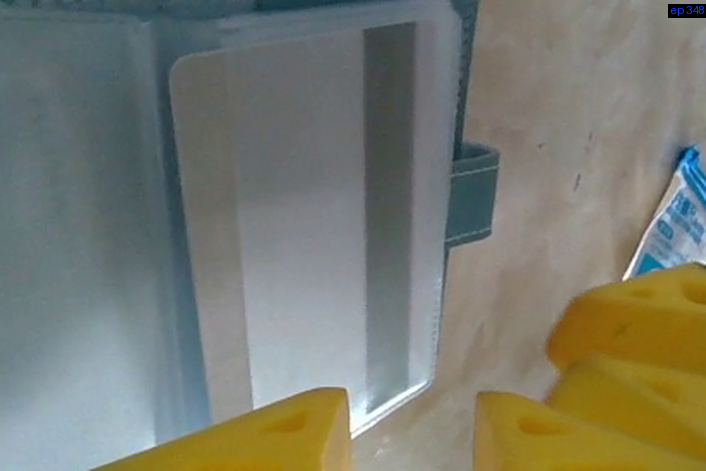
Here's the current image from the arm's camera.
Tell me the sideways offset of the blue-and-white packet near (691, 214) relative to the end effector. Right by 13.4 cm.
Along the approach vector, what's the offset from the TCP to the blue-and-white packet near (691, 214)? 21.3 cm.
